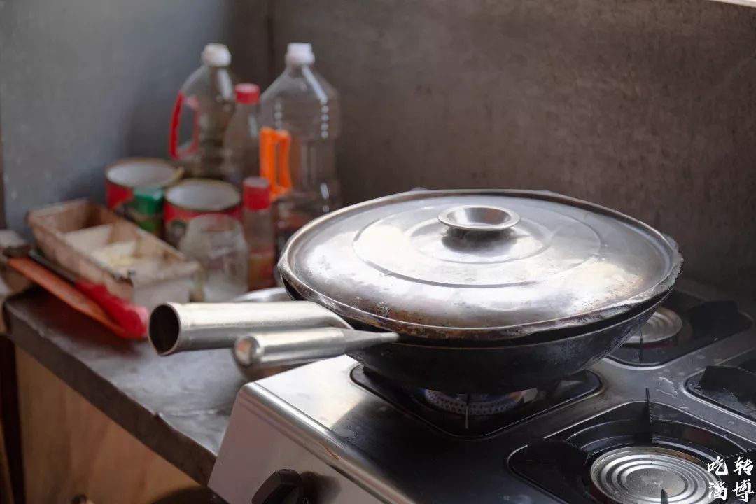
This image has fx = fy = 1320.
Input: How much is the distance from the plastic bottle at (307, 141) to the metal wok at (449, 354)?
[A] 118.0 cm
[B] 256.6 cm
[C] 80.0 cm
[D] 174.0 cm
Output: C
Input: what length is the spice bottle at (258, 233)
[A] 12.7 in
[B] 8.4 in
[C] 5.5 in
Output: C
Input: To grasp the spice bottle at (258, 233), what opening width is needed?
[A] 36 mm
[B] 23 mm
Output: A
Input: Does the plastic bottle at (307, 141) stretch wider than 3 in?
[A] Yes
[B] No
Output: A
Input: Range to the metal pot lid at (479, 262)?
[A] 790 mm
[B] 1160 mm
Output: B
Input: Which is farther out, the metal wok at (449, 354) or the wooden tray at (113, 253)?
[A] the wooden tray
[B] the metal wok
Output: A
